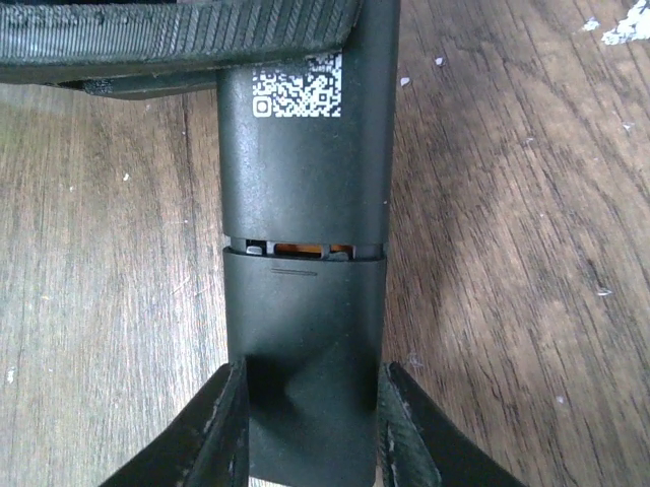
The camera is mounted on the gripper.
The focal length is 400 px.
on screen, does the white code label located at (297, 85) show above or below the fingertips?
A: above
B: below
A

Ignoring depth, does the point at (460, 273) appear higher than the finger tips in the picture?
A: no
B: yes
B

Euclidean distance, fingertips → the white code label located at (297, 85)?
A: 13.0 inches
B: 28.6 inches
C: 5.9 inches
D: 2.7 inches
D

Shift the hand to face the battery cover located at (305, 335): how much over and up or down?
left 0.2 inches, up 0.6 inches

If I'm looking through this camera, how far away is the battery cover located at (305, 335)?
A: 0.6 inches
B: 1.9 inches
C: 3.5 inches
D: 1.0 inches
C

